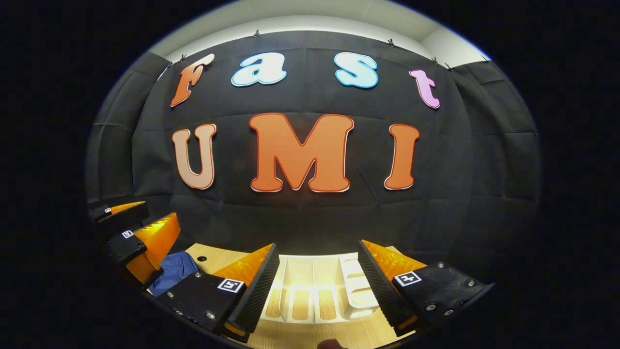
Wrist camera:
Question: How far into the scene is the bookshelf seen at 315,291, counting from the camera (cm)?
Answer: The bookshelf seen at 315,291 sits about 41.4 cm away.

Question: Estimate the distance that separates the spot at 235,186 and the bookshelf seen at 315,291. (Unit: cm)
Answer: Around 54.5 cm.

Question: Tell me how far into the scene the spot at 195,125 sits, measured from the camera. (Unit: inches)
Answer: 19.7 in, roughly.

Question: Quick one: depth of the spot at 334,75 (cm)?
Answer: Around 51.5 cm.

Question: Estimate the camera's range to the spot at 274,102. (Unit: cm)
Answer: 52.1 cm.

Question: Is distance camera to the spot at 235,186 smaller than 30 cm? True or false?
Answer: False

